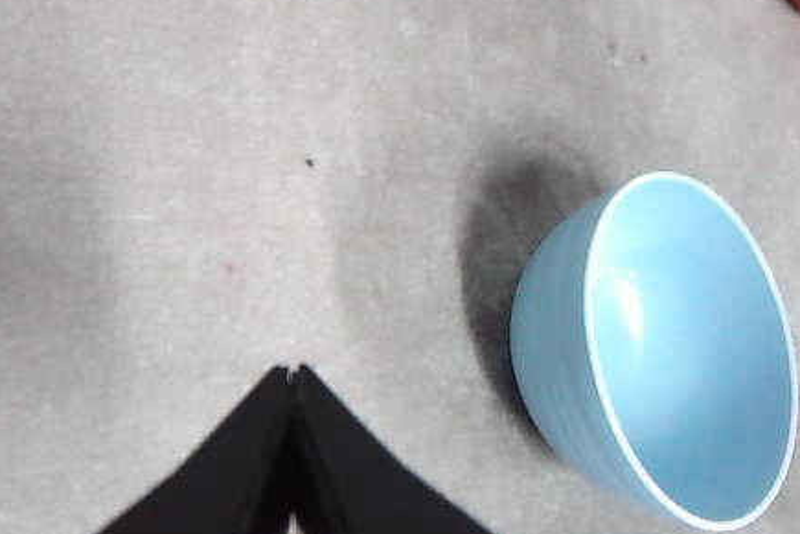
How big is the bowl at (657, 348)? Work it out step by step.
Actual size: about 11.3 cm
Edges: (582, 207), (741, 525)
Size in pixels = sqrt((741 - 582)^2 + (525 - 207)^2) = 356 px
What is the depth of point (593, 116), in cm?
37.3
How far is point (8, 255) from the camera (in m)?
0.216
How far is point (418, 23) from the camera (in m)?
0.321
